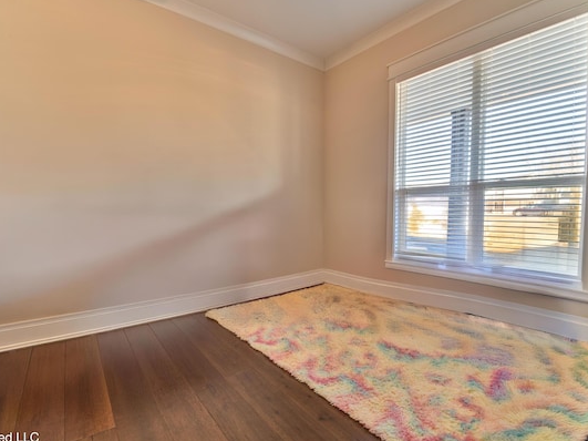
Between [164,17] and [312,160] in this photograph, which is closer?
[164,17]

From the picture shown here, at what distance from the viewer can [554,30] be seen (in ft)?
6.08

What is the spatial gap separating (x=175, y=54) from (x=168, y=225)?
1445 mm

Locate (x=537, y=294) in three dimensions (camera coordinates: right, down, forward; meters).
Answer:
(1.73, 0.52, 1.94)

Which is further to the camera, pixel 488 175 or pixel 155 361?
pixel 488 175

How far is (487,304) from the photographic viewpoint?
217 centimetres

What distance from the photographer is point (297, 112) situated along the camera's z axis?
3.20 meters

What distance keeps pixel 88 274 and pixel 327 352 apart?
180cm

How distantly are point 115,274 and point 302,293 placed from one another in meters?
1.73

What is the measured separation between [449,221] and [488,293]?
0.64 meters

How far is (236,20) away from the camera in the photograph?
2607 millimetres

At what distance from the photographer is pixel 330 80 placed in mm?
3341

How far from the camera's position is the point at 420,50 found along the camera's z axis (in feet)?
8.21

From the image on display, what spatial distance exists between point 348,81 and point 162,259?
268cm

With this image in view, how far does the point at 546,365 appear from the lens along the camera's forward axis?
1534mm

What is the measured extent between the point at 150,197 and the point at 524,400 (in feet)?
8.72

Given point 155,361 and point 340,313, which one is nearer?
point 155,361

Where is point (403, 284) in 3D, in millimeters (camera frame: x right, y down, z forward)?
(1069, 619, 2687)

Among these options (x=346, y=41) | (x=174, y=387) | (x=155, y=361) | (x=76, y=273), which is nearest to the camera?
(x=174, y=387)

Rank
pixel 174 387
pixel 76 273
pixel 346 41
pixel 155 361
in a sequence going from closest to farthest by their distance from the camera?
pixel 174 387 → pixel 155 361 → pixel 76 273 → pixel 346 41

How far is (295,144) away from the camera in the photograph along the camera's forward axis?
3197 millimetres

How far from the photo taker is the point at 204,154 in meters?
2.54

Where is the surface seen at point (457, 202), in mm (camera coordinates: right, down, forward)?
(1400, -156, 2354)
